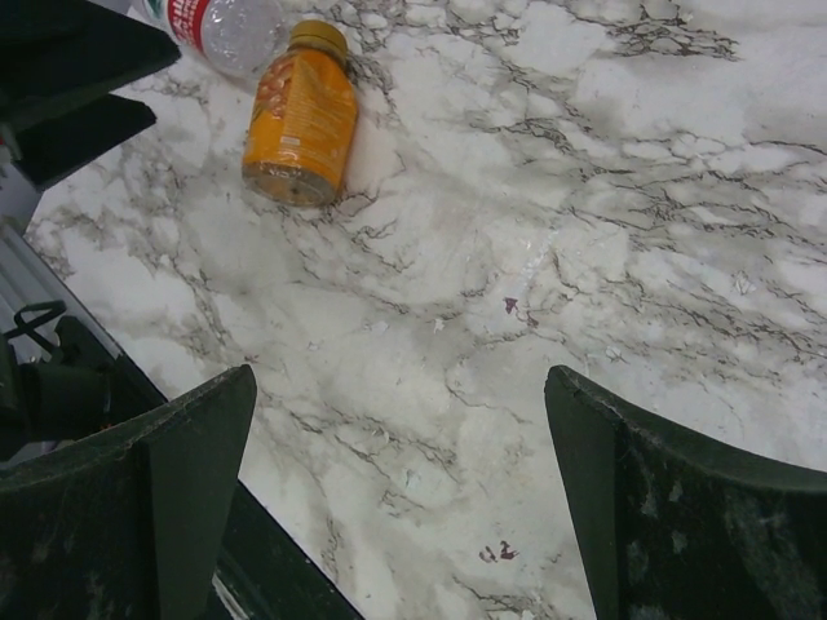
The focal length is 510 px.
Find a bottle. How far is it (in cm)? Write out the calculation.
Position in the image: (305, 110)
Edge pixels: (254, 101), (354, 124)
Span in the image = √((354 − 254)² + (124 − 101)²) = 103 px
Actual span ≈ 6.5 cm
Depth = focal length × actual span / span in the image = 510 × 6.5 / 103 = 32.2 cm
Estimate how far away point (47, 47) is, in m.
0.200
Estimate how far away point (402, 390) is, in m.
0.315
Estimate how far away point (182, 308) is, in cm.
41.7
